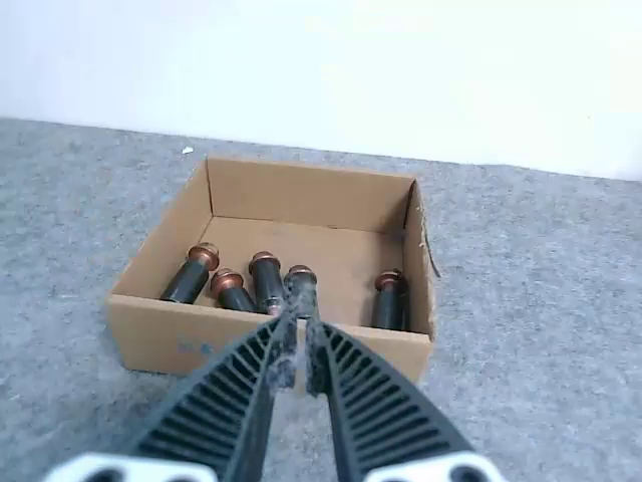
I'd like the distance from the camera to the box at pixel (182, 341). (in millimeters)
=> Estimated at 219 mm.
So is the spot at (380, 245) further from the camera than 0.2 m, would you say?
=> Yes.
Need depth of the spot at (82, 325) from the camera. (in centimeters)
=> Its depth is about 26.2 cm.
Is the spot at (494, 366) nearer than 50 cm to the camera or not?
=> Yes.
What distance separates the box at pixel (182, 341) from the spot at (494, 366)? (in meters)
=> Best guess: 0.170 m.
